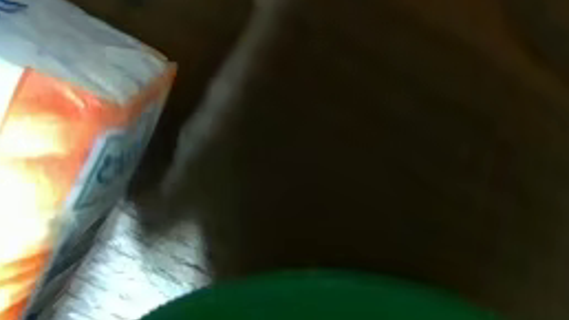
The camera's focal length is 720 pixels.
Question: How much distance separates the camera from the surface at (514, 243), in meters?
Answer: 0.107 meters

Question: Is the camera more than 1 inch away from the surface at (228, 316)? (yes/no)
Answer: yes

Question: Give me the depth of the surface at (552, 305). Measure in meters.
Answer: 0.111 meters

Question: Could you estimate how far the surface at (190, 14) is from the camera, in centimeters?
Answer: 9.9 centimeters

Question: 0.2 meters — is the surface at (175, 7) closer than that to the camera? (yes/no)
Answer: yes

